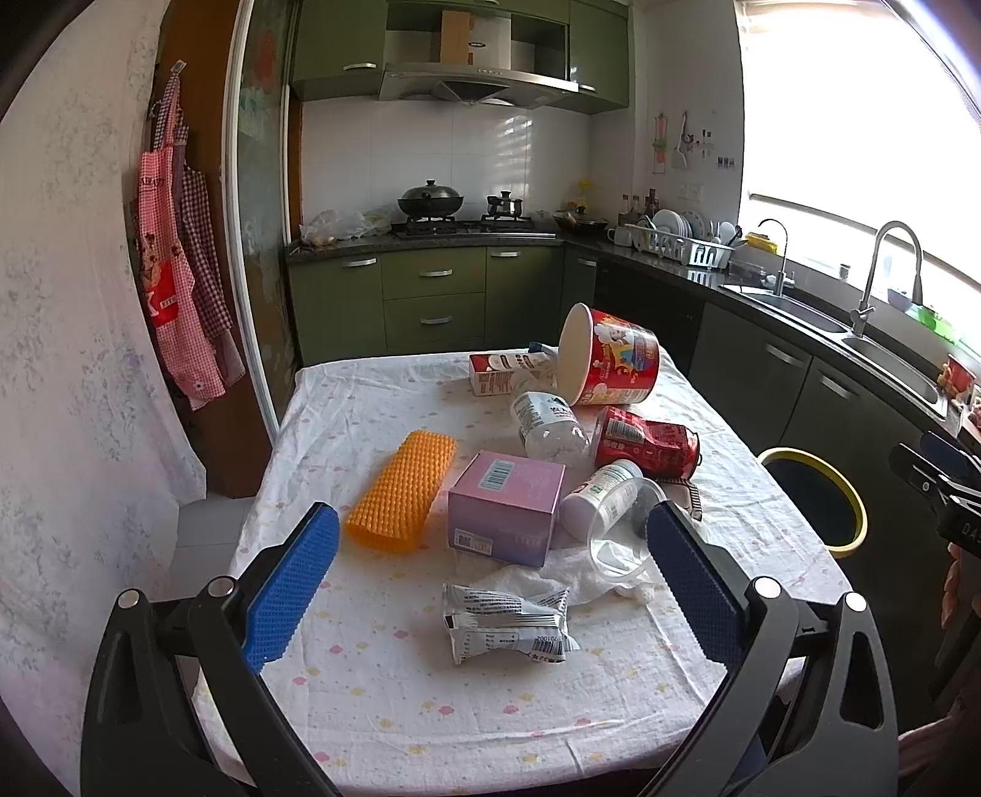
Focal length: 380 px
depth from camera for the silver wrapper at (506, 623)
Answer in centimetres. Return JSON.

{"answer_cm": 21.0}

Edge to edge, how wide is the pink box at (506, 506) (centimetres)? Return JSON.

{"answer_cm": 7.9}

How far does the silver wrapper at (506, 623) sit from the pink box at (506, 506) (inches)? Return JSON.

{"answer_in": 3.2}

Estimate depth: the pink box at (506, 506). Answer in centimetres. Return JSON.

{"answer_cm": 25.6}

